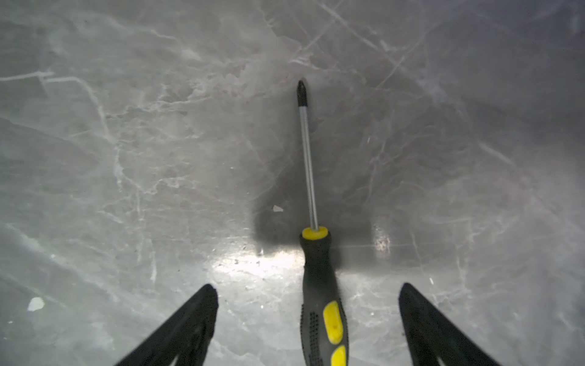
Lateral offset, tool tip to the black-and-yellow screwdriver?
Right: 1.2 cm.
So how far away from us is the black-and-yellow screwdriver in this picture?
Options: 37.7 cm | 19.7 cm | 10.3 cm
10.3 cm
